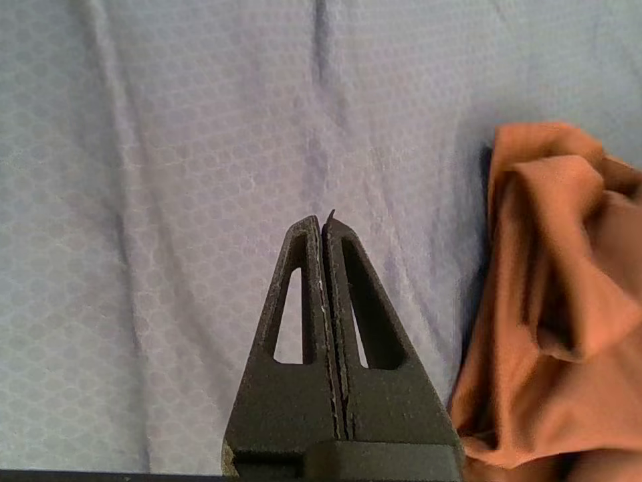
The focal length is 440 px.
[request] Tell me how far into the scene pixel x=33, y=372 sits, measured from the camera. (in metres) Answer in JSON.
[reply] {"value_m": 0.161}
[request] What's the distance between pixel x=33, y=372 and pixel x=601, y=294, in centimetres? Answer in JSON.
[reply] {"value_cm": 28.5}
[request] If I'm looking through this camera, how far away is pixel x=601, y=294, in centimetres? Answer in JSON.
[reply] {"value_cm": 25.5}
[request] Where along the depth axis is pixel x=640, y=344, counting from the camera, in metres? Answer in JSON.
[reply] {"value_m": 0.296}
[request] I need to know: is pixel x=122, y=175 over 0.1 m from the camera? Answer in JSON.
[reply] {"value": true}
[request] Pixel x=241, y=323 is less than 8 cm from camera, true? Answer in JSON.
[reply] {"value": false}
